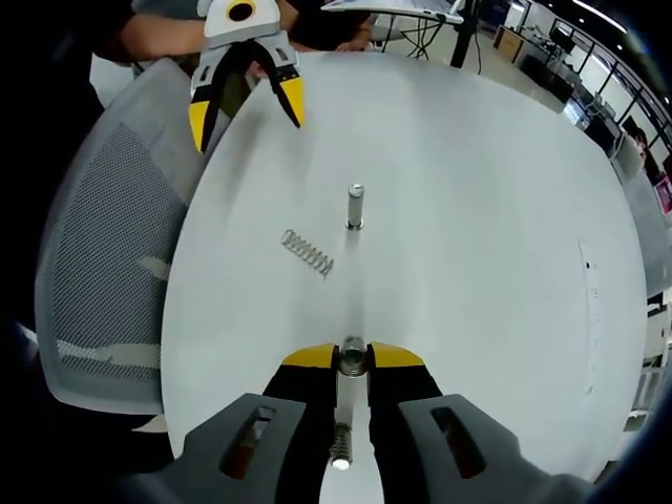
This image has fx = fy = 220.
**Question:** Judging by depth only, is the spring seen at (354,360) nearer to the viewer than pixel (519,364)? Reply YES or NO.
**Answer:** YES

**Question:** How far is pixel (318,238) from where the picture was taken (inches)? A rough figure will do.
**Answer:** about 8 in

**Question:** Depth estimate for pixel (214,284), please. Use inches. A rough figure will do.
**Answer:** about 7 in

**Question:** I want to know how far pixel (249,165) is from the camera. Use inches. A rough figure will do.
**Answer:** about 9 in

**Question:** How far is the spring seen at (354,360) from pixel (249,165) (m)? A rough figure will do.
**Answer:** about 0.24 m

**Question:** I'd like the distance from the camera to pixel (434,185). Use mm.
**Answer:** about 229 mm

